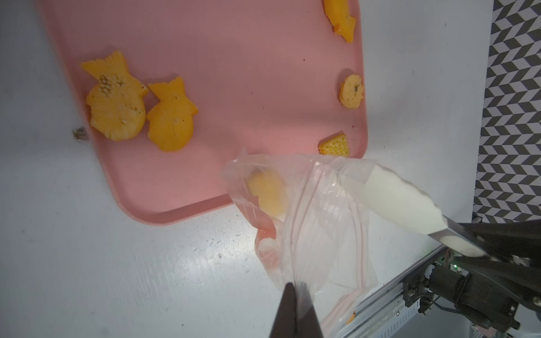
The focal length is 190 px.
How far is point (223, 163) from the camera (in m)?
0.21
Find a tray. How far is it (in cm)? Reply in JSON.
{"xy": [234, 73], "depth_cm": 20.3}
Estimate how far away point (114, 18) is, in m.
0.15
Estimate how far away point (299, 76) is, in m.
0.24
